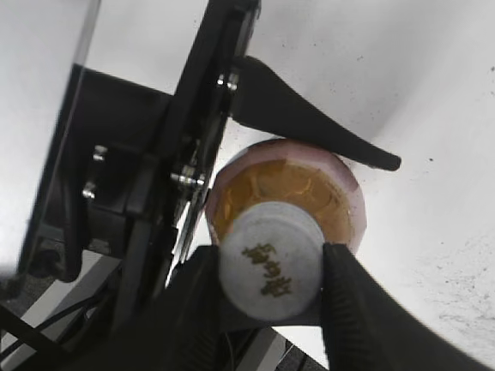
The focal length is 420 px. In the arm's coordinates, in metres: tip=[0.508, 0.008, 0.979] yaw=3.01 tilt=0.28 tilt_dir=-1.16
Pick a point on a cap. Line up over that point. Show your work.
Cap: pixel (270, 270)
Spot straight below the gripper: (272, 278)
Offset right in the image ≈ 0.001 m
Offset up in the image ≈ 0.008 m
Image right, in the arm's axes = (cos(yaw), sin(yaw)) = (cos(3.01), sin(3.01)) = (-0.991, 0.131)
Image up, in the arm's axes = (-sin(yaw), cos(yaw)) = (-0.131, -0.991)
Move = offset right × image right + offset up × image up = 0.001 × (-0.991, 0.131) + 0.008 × (-0.131, -0.991) = (-0.002, -0.008) m
New position = tip + move = (0.508, 0.008) + (-0.002, -0.008) = (0.506, 0.000) m
Length of the move = √((-0.002)² + (-0.008)²) = 0.008 m
Lined up already (within 0.02 m)? 0.008 < 0.02, so yes
